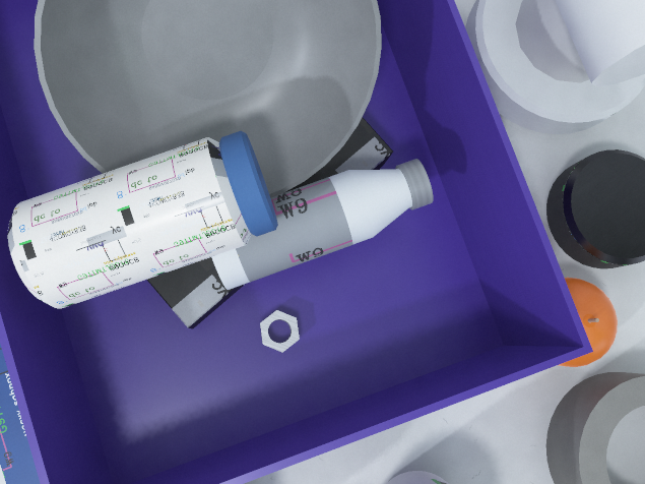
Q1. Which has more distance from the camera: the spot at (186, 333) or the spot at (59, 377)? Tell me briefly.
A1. the spot at (186, 333)

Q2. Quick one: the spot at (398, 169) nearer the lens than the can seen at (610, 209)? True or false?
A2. True

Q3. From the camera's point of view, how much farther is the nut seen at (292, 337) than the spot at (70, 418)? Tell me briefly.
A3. It's 2.3 inches farther away.

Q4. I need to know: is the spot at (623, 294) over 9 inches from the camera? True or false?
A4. True

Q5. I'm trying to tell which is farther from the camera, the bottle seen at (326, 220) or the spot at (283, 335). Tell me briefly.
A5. Looks like the spot at (283, 335).

